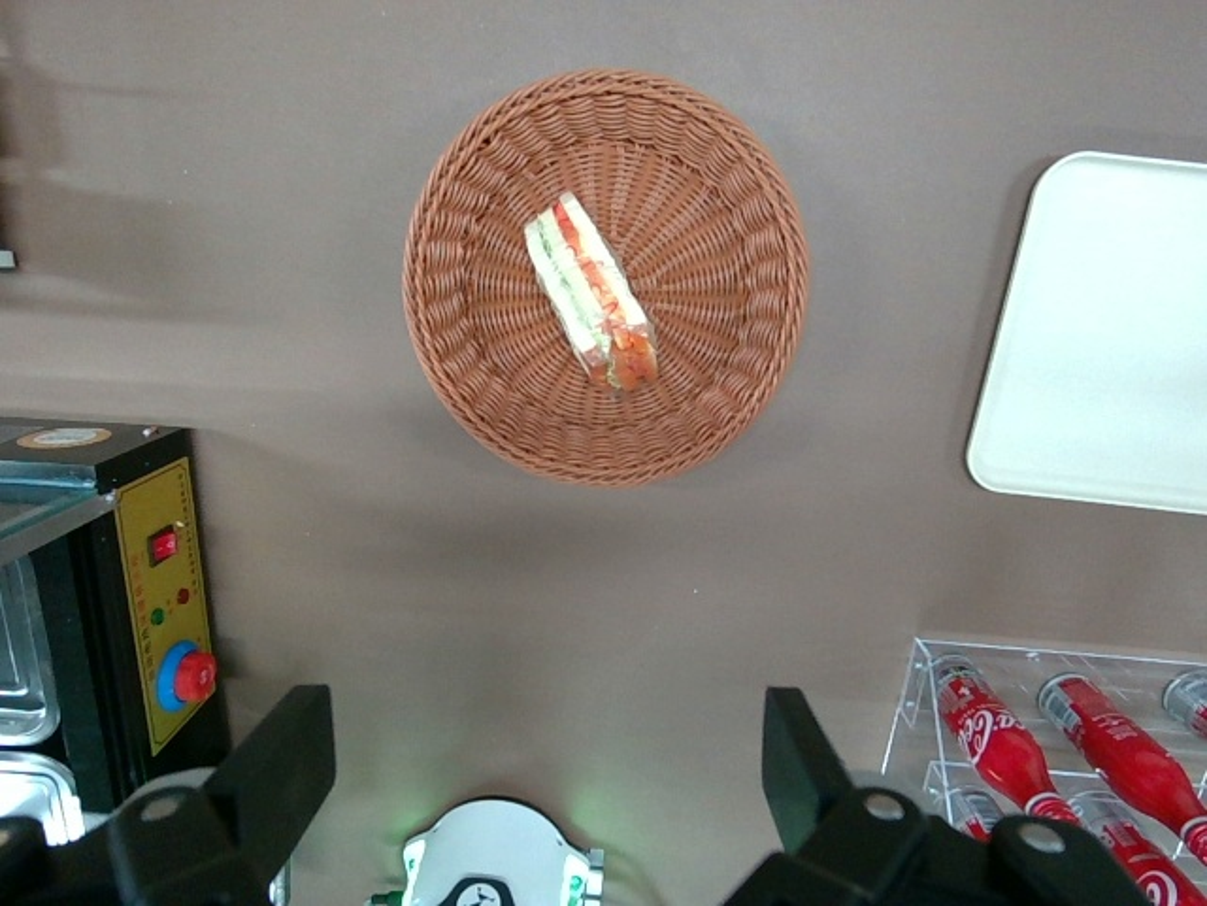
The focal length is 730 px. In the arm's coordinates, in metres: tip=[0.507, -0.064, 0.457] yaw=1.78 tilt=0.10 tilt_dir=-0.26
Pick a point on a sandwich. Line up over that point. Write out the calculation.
Sandwich: pixel (589, 291)
Where the gripper would land: (615, 387)
Error right in the image ~ -0.014 m
Error up in the image ~ 0.079 m
Image right, in the arm's axes = (cos(yaw), sin(yaw)) = (cos(1.78), sin(1.78)) = (-0.208, 0.978)
Image up, in the arm's axes = (-sin(yaw), cos(yaw)) = (-0.978, -0.208)
Move = error right * image right + error up * image up = -0.014 * (-0.208, 0.978) + 0.079 * (-0.978, -0.208) = (-0.074, -0.030) m
Goal = tip + move = (0.507, -0.064) + (-0.074, -0.030) = (0.433, -0.094) m
Length of the move = sqrt((-0.074)**2 + (-0.030)**2) = 0.080 m
Lined up before the move (within 0.02 m)? 0.080 >= 0.02, so no
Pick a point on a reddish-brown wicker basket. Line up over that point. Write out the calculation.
Reddish-brown wicker basket: pixel (474, 361)
Where the gripper would land: (615, 387)
Error right in the image ~ -0.112 m
Error up in the image ~ 0.024 m
Image right, in the arm's axes = (cos(yaw), sin(yaw)) = (cos(1.78), sin(1.78)) = (-0.208, 0.978)
Image up, in the arm's axes = (-sin(yaw), cos(yaw)) = (-0.978, -0.208)
Move = error right * image right + error up * image up = -0.112 * (-0.208, 0.978) + 0.024 * (-0.978, -0.208) = (0.000, -0.115) m
Goal = tip + move = (0.507, -0.064) + (0.000, -0.115) = (0.507, -0.179) m
Length of the move = sqrt(0.000**2 + (-0.115)**2) = 0.115 m
Lined up before the move (within 0.02 m)? 0.115 >= 0.02, so no
